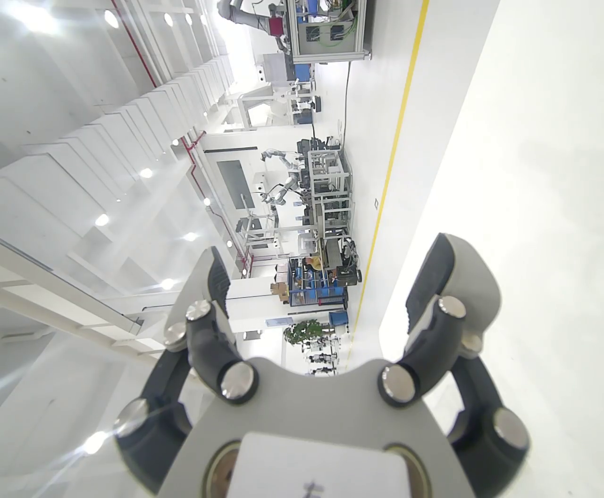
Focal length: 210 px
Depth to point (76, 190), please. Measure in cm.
Around 292.7 cm
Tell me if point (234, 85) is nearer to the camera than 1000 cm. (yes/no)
Yes
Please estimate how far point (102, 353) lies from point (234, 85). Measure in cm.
Around 709.1 cm
